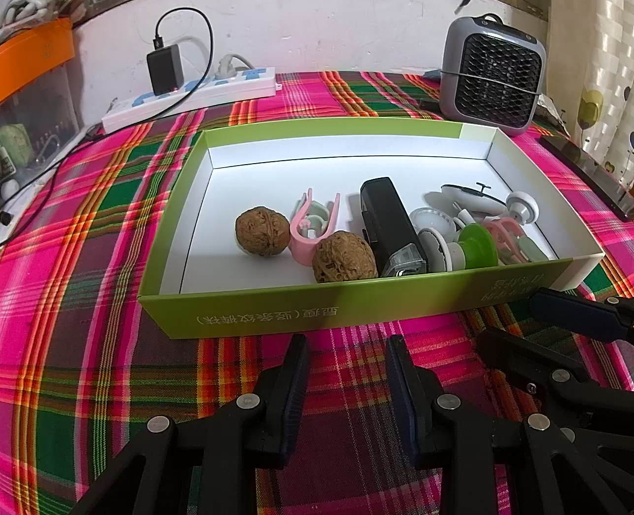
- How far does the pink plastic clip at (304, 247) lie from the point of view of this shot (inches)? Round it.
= 6
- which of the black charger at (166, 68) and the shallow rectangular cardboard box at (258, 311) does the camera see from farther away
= black charger
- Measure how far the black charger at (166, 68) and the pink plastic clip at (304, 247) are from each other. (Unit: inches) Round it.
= 14
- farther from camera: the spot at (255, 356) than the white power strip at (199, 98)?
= No
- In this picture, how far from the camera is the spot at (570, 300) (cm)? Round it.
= 11
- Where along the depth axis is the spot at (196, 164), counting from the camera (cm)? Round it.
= 19
